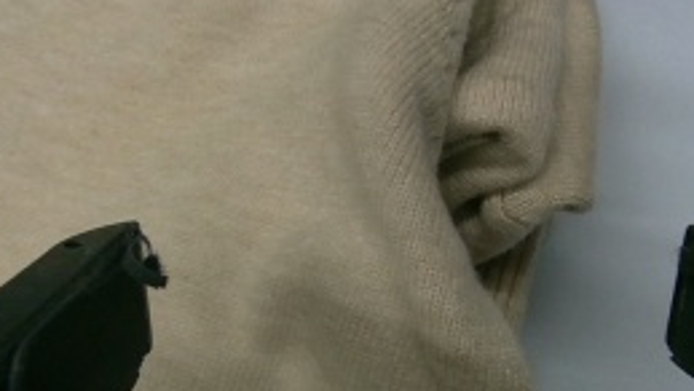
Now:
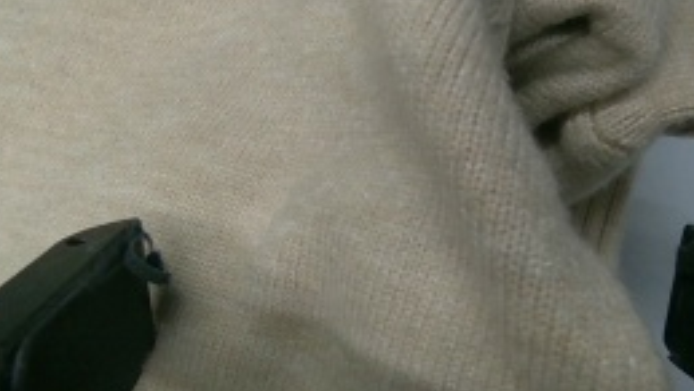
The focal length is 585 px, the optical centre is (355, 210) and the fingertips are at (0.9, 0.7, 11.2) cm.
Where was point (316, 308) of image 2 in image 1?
[299, 331]
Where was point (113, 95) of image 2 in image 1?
[138, 156]
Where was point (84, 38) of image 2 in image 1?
[113, 108]
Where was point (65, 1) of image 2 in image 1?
[98, 75]
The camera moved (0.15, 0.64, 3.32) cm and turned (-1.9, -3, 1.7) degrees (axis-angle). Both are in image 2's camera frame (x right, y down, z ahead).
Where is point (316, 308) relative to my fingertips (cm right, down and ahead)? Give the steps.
Same point in image 1: (299, 331)
Lens distortion: small
With the camera's turn undone = (299, 331) rotated by (1.9, 3, -1.7) degrees = (333, 312)
Parallax in x = 333 - 316 = 17 px
Pixels from centre = 333 - 355 = -22 px
Depth = (focal length * move right - pixels from centre * move ahead) / parallax = (585 * 0.15 - (-22) * 3.32) / 17 = (87.75 - (-73.04)) / 17 = 160.79 / 17 = 9.5 cm
Right of the camera = (x - centre x) * depth / focal length = (316 - 355) * 9.5 / 585 = -0.6 cm
Down from the camera = (y - centre y) * depth / focal length = (308 - 210) * 9.5 / 585 = 1.6 cm
Offset = (right, down, depth) - fingertips = (-0.6, 1.6, 9.5) - (0.9, 0.7, 11.2) = (-1.5, 0.9, -1.7) cm
Between the fingers? yes
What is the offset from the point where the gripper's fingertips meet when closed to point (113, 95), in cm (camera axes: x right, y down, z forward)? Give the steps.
Same point in image 1: (138, 156)
Lens distortion: small
With the camera's turn undone = (138, 156) rotated by (1.9, 3, -1.7) degrees = (170, 143)
Parallax in x = 170 - 113 = 57 px
Pixels from centre = 170 - 355 = -185 px
Depth = (focal length * move right - pixels from centre * move ahead) / parallax = (585 * 0.15 - (-185) * 3.32) / 57 = (87.75 - (-614.2)) / 57 = 701.95 / 57 = 12.3 cm
Right of the camera = (x - centre x) * depth / focal length = (113 - 355) * 12.3 / 585 = -5.1 cm
Down from the camera = (y - centre y) * depth / focal length = (95 - 210) * 12.3 / 585 = -2.4 cm
Offset = (right, down, depth) - fingertips = (-5.1, -2.4, 12.3) - (0.9, 0.7, 11.2) = (-6.0, -3.1, 1.1) cm
Between the fingers? no
